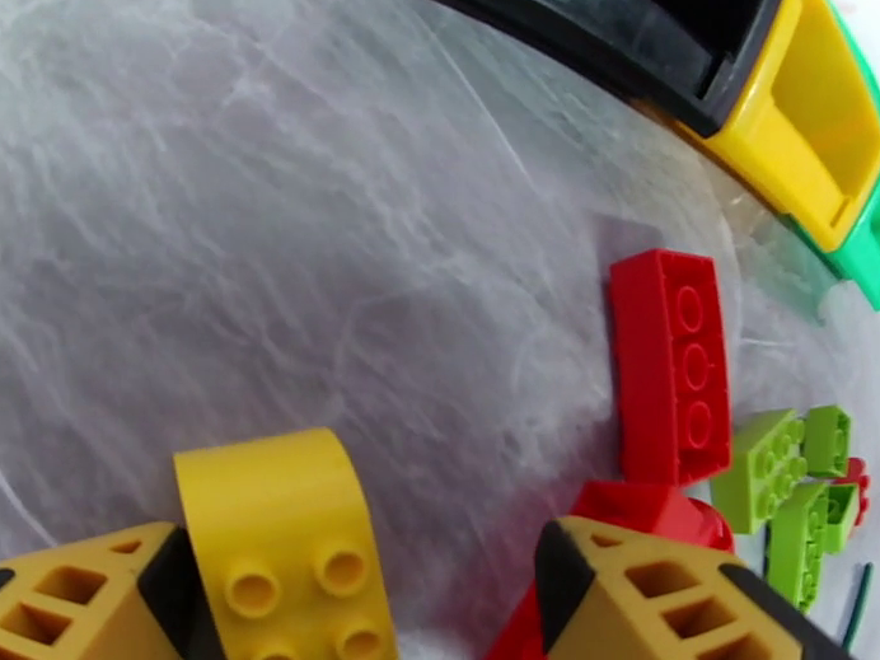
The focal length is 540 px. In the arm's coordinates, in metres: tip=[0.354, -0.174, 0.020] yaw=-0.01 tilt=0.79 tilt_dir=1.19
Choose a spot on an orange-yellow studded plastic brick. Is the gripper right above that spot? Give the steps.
Orange-yellow studded plastic brick: at (279, 524)
Where the gripper would land: (350, 531)
Error right in the image ≈ -0.022 m
Error up in the image ≈ 0.008 m
Image right, in the arm's axes = (cos(yaw), sin(yaw)) = (cos(-0.01), sin(-0.01)) = (1.000, -0.010)
Image up, in the arm's axes = (-sin(yaw), cos(yaw)) = (0.010, 1.000)
Move = error right × image right + error up × image up = -0.022 × (1.000, -0.010) + 0.008 × (0.010, 1.000) = (-0.022, 0.008) m
New position = tip + move = (0.354, -0.174) + (-0.022, 0.008) = (0.332, -0.166) m
Length of the move = √((-0.022)² + 0.008²) = 0.023 m
Lined up (within 0.02 m)? 0.023 ≥ 0.02, so no
